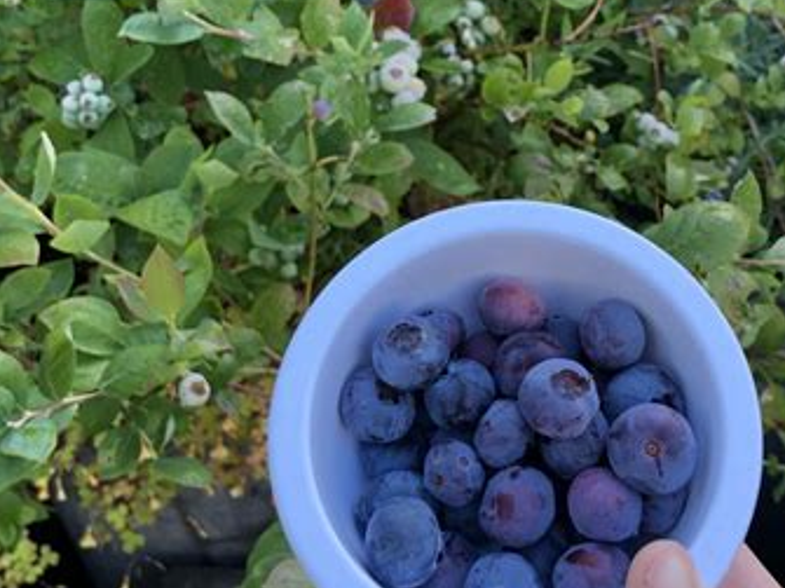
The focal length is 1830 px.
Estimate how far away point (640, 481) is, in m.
0.33
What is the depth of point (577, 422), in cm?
33.2
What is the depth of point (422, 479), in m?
0.34
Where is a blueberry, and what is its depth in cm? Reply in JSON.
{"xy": [652, 448], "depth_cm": 33.0}
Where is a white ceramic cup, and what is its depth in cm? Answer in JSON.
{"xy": [458, 282], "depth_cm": 35.9}
